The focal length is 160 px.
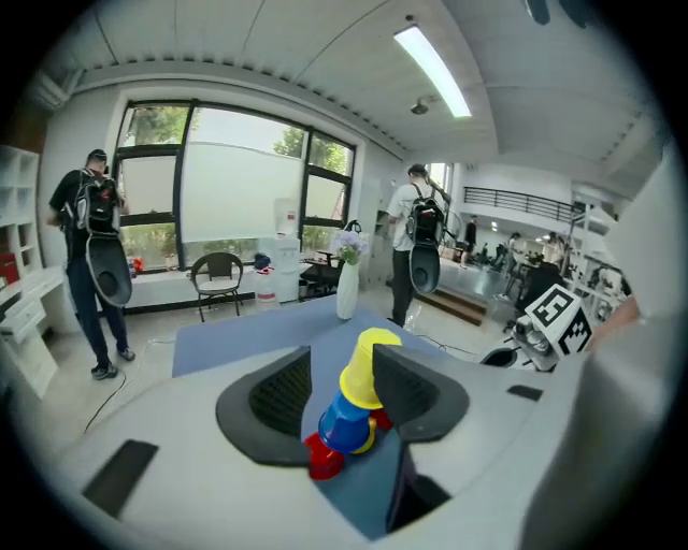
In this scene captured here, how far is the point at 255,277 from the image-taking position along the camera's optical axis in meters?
1.749

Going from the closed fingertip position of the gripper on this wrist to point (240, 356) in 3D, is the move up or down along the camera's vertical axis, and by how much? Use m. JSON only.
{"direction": "down", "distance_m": 0.177}

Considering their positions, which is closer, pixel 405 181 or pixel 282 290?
pixel 282 290

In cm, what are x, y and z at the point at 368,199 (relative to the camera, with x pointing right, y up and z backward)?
(44.9, 118.1, -258.3)

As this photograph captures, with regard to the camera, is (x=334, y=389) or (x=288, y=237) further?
(x=288, y=237)

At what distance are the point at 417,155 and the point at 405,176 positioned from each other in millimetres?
561

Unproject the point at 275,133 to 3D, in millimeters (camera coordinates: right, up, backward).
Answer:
(-963, 1995, -1871)

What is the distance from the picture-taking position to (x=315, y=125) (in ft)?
6.633

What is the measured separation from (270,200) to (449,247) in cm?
638.6

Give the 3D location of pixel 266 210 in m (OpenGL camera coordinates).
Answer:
(-1.079, 0.852, -2.129)

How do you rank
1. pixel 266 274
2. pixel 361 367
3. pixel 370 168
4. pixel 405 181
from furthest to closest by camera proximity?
pixel 405 181 > pixel 370 168 > pixel 266 274 > pixel 361 367

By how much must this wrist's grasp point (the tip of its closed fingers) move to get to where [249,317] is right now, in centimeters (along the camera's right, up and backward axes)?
(-33.6, -12.0, -41.5)

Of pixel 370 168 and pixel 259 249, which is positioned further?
pixel 370 168

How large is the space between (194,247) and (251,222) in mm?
831

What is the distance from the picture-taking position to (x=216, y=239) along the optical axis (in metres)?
1.817

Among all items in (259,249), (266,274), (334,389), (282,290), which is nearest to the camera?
(334,389)

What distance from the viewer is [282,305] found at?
197.7 cm

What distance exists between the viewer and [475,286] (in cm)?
300.3

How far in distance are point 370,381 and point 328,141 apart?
323.4 centimetres

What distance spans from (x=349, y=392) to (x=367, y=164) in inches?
125.83

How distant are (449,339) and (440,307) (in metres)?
0.825

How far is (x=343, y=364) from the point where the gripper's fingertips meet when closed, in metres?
0.347

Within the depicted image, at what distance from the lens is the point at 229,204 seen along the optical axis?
5.885ft

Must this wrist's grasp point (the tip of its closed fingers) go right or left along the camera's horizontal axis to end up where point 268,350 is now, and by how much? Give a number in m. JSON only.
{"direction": "left", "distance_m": 0.210}

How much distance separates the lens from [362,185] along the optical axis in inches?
103.80

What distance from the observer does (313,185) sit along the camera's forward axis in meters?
2.480

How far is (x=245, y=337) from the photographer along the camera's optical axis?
16.81 inches
